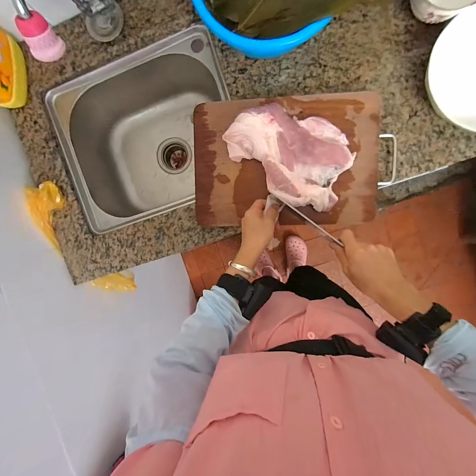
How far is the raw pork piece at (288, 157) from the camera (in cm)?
46.9
